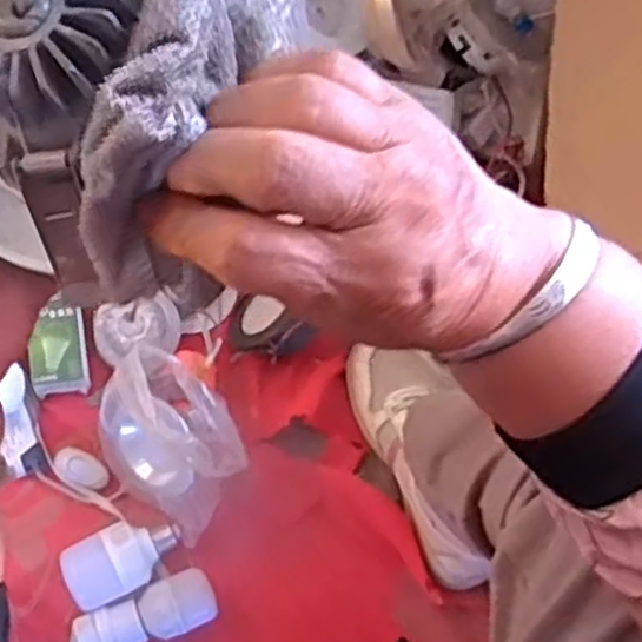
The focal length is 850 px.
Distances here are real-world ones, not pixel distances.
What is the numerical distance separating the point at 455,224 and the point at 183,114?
8.1 cm

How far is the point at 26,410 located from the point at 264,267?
1.978 ft

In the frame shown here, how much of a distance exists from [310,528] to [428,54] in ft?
1.533

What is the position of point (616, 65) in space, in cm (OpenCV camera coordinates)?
(21.9, -19.7, 71.2)

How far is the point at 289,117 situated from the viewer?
0.731 feet

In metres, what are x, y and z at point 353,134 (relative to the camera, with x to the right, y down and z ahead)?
(0.007, -0.049, 0.228)

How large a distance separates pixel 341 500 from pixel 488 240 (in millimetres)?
578

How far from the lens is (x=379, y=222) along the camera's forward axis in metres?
0.232

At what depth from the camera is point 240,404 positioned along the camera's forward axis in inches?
32.20

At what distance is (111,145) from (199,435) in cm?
54.4

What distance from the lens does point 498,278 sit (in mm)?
280

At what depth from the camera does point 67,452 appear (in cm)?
77.2

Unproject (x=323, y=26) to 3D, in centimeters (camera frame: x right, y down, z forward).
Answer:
(-0.2, -28.6, 84.2)

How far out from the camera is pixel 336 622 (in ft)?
2.591

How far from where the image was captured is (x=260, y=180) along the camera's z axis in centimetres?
21.9

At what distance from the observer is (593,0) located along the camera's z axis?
749 mm

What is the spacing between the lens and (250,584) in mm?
779
